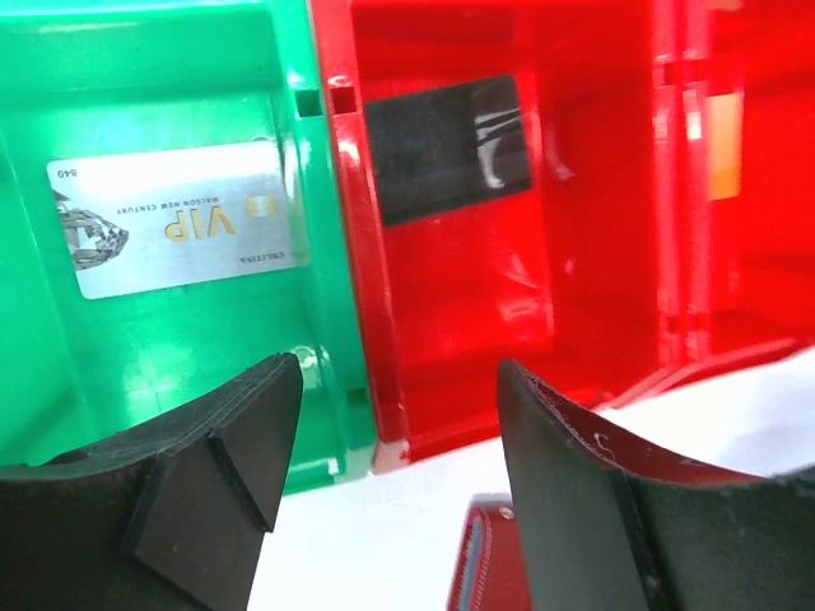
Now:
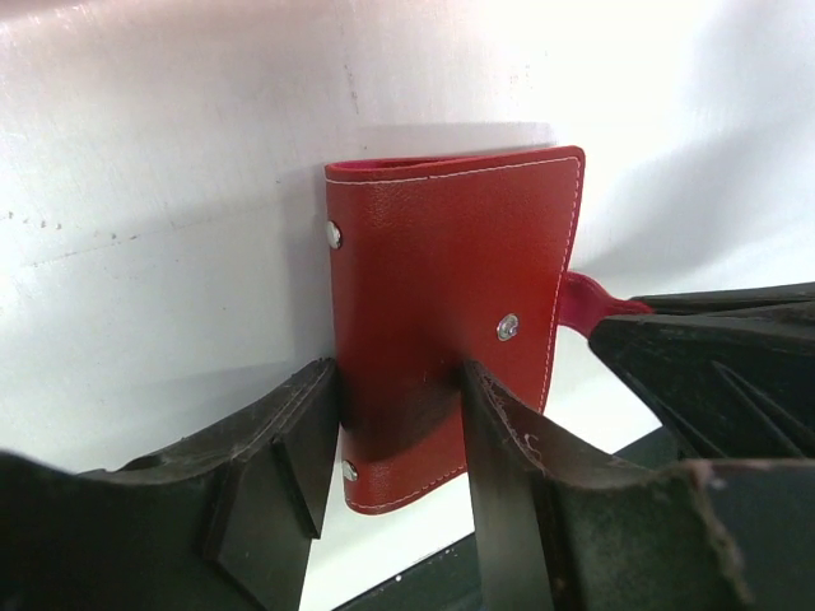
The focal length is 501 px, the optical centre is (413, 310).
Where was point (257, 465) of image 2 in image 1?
on the gripper
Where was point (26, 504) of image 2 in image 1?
on the gripper
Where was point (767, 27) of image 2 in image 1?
[738, 413]
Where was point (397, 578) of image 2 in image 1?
out of view
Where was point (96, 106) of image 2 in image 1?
[428, 461]
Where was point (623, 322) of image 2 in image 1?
moved
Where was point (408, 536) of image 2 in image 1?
out of view
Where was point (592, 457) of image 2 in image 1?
on the gripper
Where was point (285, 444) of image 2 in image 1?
on the gripper
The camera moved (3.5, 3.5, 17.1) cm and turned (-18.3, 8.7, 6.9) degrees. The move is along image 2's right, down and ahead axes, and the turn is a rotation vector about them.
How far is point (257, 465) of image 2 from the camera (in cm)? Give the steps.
Match in image 1: it moves with the camera, so can't triangulate
Depth ≈ 7.5 cm
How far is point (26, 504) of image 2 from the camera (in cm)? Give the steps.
Match in image 1: it moves with the camera, so can't triangulate
Depth ≈ 3.5 cm
